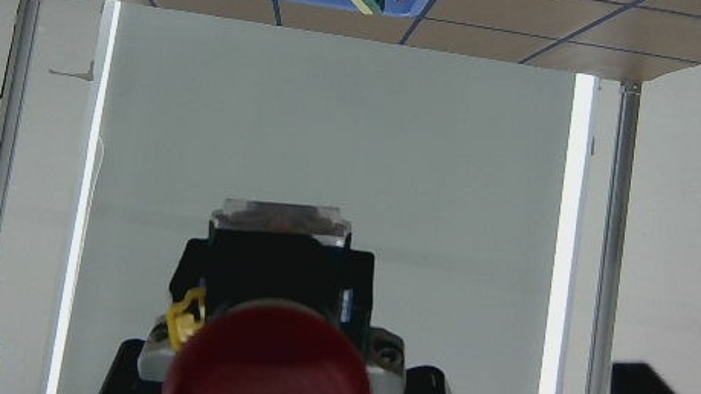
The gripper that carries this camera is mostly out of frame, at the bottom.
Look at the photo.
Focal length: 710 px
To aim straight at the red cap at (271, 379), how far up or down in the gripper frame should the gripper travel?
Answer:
Up by 0.6 inches
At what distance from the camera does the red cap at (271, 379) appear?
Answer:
5.0 inches
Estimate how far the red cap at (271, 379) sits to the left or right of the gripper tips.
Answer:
Left by 0.9 inches
